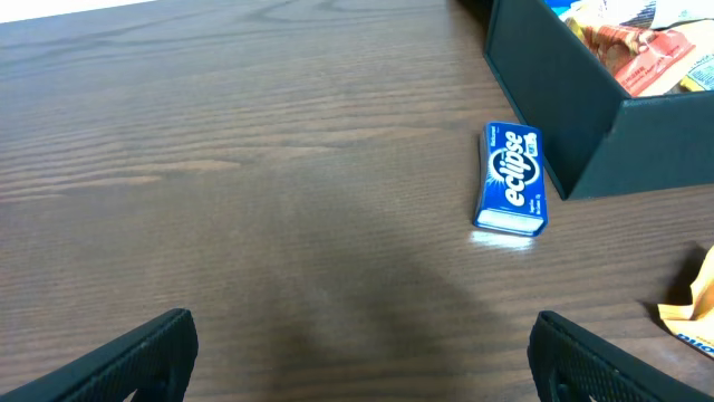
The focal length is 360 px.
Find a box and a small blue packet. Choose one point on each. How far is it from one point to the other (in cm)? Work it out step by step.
Box: at (628, 144), depth ≈ 19.7 cm
Small blue packet: at (511, 208), depth ≈ 21.0 cm
Gap across the image ≈ 6.9 cm
Depth gap = 21.0 - 19.7 = 1.3 cm
Distance = √(gap across the image² + depth gap²) = √(6.9² + 1.3²) = 7.0 cm
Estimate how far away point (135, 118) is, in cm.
32.6
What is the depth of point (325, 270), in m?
0.219
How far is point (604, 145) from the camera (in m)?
0.196
